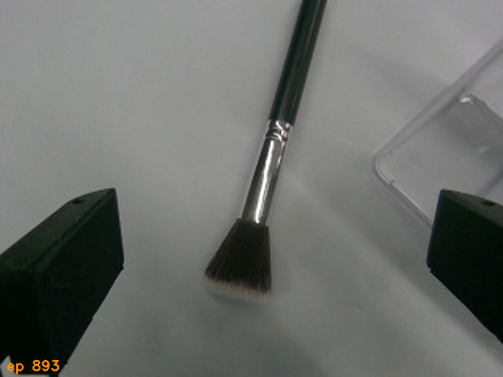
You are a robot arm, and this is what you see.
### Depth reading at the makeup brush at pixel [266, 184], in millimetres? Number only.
154

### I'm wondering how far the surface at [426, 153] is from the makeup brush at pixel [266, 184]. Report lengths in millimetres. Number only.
72

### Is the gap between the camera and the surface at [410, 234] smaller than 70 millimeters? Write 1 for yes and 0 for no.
0

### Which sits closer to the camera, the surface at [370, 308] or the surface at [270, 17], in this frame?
surface at [370, 308]

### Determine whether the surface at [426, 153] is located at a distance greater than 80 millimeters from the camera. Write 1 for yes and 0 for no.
1

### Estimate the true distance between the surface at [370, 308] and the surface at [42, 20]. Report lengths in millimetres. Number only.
217

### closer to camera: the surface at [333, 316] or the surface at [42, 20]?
surface at [333, 316]

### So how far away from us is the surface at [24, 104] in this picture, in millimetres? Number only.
171

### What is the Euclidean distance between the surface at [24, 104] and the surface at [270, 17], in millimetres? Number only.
134

